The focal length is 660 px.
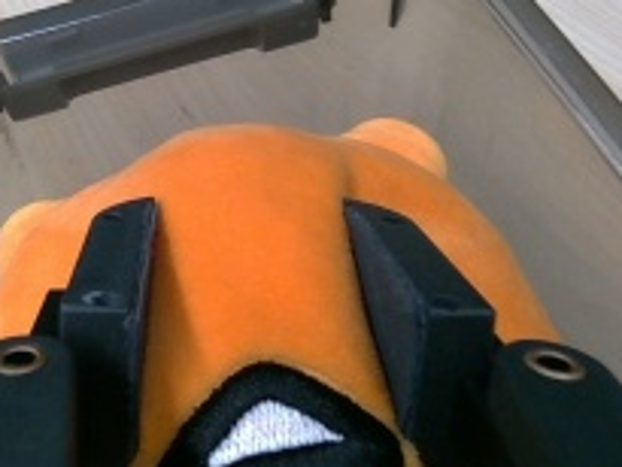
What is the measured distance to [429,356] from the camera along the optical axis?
2.98 inches

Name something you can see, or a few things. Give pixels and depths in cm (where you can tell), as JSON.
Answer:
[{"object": "bin", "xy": [508, 34], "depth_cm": 15.5}, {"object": "orange plush", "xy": [268, 235]}]

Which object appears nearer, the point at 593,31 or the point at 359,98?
the point at 359,98

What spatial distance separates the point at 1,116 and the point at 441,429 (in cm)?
14.3

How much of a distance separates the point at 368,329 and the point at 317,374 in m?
0.012

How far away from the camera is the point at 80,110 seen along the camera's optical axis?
179 mm

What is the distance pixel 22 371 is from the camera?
0.202 feet

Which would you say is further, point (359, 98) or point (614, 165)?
point (359, 98)

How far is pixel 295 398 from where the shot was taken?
0.252ft

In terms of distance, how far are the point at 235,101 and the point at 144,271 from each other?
0.128 m

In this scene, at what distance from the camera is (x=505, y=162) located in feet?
0.552

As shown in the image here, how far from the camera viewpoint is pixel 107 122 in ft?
0.610

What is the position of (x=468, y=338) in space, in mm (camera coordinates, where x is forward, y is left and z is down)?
(76, -16, 11)

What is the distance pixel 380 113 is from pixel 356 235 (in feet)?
0.381

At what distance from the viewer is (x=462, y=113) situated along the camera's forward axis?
0.180 meters

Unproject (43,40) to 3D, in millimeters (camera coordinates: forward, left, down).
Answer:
(161, 69, -50)

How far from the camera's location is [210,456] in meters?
0.073

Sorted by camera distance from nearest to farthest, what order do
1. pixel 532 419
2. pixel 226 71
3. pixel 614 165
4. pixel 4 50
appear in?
pixel 532 419
pixel 614 165
pixel 4 50
pixel 226 71
